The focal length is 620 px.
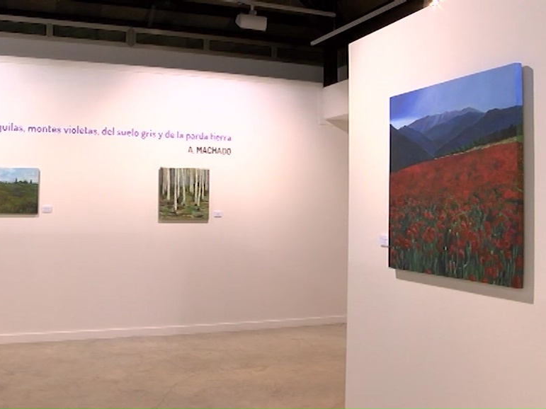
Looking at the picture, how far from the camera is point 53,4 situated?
8341mm

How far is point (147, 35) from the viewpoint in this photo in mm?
9089

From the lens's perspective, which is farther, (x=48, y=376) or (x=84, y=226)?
(x=84, y=226)

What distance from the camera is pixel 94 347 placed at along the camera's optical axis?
23.3 feet

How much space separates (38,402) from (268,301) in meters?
3.93

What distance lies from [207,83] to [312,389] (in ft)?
14.1

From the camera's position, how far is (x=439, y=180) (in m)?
4.05

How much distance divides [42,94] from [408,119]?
482 cm

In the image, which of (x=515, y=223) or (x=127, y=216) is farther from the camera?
(x=127, y=216)

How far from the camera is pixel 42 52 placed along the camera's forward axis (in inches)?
327

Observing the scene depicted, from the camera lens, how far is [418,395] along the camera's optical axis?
4.24 m

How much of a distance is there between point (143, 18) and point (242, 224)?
335cm

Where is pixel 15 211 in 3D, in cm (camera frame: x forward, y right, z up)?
(718, -301, -9)

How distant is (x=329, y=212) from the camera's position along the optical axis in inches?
351

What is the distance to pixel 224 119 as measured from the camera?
827cm

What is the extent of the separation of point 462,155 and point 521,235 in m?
0.64

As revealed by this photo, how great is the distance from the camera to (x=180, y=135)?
315 inches

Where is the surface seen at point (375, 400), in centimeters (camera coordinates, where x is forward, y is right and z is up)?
(465, 76, -145)

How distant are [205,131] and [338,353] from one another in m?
3.27

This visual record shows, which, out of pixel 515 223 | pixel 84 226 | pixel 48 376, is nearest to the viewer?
pixel 515 223

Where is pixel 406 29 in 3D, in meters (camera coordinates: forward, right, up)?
(4.49, 0.95, 1.24)

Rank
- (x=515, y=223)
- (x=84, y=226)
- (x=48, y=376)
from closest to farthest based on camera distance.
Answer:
1. (x=515, y=223)
2. (x=48, y=376)
3. (x=84, y=226)
